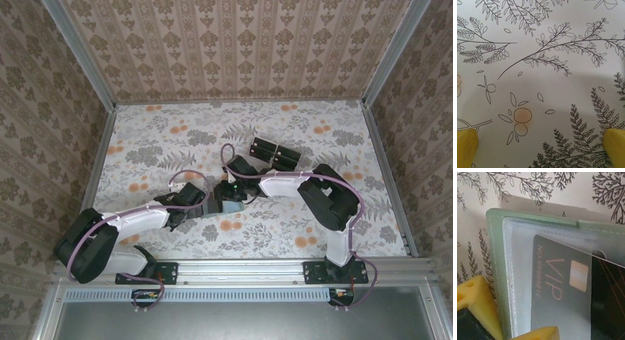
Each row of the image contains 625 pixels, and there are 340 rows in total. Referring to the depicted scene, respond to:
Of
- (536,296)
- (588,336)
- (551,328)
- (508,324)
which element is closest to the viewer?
(551,328)

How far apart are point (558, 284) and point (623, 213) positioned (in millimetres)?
45

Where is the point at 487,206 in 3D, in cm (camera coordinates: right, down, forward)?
(-3.0, -2.8, 15.9)

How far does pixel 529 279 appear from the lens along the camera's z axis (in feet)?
0.448

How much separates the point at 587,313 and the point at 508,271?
5.4cm

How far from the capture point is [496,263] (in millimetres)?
155

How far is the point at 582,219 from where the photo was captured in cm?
10.8

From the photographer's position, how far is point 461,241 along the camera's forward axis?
0.192 metres

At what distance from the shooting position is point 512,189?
139 millimetres

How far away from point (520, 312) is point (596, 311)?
2.04 inches

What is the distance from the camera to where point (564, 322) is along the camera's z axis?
12.3 centimetres

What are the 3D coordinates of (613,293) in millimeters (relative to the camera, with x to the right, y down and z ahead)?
(28, 15, 100)

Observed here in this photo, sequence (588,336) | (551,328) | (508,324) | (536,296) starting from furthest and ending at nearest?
(508,324) → (536,296) → (588,336) → (551,328)

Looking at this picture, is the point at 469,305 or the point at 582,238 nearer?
the point at 582,238

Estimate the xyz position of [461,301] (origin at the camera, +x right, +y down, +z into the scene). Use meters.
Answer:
(-0.038, 0.022, 0.143)

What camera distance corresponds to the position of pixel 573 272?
0.113m

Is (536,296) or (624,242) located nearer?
(624,242)

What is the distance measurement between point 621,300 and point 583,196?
0.044 metres

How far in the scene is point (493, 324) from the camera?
0.148 meters

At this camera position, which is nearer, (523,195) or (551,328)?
(551,328)

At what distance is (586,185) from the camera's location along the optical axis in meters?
0.103

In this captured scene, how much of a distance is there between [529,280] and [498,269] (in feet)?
0.082
